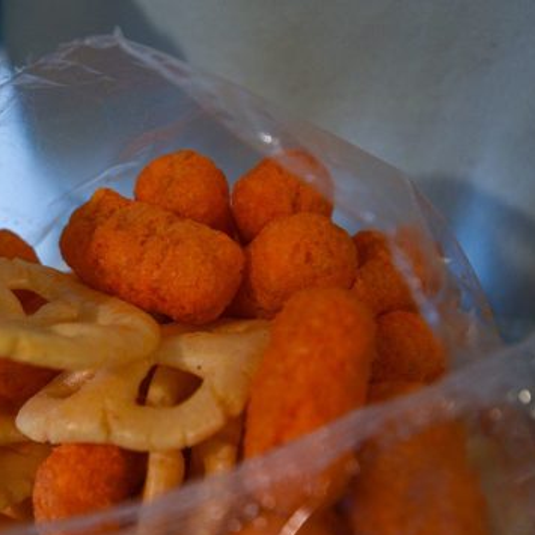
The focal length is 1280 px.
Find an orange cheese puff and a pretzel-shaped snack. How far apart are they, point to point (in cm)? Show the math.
Orange cheese puff: at (309, 386), depth ≈ 20.3 cm
Pretzel-shaped snack: at (121, 389), depth ≈ 22.4 cm
Gap across the image ≈ 2.9 cm
Depth gap = 22.4 - 20.3 = 2.1 cm
Distance = √(gap across the image² + depth gap²) = √(2.9² + 2.1²) = 3.6 cm
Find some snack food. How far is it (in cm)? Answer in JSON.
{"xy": [279, 192], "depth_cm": 24.8}
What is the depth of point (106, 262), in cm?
24.1
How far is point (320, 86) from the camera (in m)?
0.32
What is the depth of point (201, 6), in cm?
32.2
